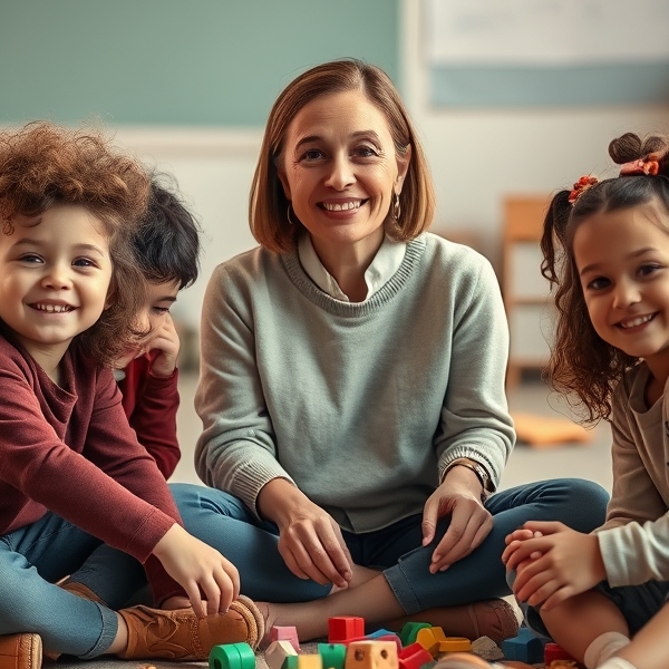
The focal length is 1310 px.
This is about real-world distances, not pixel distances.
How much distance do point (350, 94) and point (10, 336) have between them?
48 cm

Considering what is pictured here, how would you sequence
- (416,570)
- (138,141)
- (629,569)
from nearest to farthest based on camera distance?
(629,569) → (416,570) → (138,141)

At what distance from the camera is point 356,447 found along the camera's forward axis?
5.13 feet

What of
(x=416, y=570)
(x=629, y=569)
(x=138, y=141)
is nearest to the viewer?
(x=629, y=569)

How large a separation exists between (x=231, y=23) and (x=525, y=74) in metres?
1.05

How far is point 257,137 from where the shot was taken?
4630 mm

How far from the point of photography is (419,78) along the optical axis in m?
4.64

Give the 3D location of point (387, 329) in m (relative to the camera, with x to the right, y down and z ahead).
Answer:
(0.06, -0.01, 1.59)

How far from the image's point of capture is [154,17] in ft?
15.2

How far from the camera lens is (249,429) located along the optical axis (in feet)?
5.13

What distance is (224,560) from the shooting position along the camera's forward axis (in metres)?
1.25

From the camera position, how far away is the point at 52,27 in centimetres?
466

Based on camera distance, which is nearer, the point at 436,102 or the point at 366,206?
the point at 366,206

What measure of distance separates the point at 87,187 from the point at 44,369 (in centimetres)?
20

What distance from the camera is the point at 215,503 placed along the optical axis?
4.93ft

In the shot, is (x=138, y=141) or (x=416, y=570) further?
(x=138, y=141)

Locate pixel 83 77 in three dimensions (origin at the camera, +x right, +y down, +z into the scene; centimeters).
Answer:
(-89, -91, 467)

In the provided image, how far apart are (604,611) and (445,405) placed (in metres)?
0.42

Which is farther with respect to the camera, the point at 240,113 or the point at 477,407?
the point at 240,113

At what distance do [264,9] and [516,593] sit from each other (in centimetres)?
373

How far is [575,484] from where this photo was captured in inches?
58.3

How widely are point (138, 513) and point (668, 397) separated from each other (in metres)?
0.51

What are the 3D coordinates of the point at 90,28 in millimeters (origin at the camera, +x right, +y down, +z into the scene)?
(-860, -1080, 4656)
